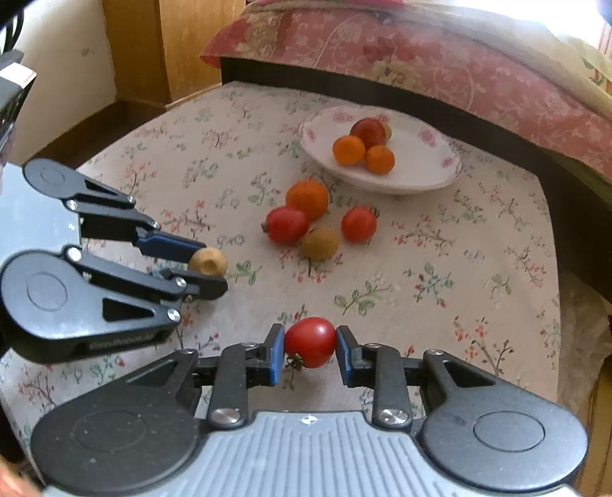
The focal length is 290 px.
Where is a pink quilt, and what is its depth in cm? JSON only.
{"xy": [436, 62], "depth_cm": 29.7}
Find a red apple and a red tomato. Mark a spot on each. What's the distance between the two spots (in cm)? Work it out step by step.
Red apple: at (370, 130), depth ≈ 27.9 cm
Red tomato: at (311, 338), depth ≈ 13.3 cm
Difference in the image plane ≈ 19.3 cm
Depth difference = 27.9 − 13.3 = 14.6 cm
Straight-line distance = √(difference in the image plane² + depth difference²) = √(19.3² + 14.6²) = 24.2 cm
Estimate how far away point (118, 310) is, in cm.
10.2
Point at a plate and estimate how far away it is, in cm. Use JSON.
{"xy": [428, 163], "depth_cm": 29.5}
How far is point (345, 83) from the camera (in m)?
0.384
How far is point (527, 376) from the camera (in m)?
0.159
